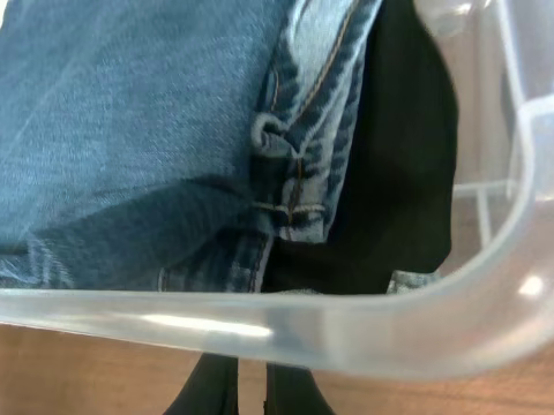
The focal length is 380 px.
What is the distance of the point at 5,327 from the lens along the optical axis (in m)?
0.347

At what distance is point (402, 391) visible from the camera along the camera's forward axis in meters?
0.168

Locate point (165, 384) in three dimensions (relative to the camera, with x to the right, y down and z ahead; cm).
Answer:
(-7.0, 11.2, 22.9)

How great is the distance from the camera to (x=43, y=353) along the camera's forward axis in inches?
11.84

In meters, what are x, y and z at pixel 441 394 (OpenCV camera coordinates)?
(0.067, 0.077, 0.162)

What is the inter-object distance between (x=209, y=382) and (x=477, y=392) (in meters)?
0.137

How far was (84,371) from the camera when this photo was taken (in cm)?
26.8

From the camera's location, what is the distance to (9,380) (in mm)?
309

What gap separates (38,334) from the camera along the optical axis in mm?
314

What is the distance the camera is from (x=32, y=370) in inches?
11.76

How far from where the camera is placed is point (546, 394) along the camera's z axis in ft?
0.486

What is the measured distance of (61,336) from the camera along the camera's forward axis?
11.73 inches

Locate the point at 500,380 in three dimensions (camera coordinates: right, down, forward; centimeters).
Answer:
(8.6, 6.8, 15.5)
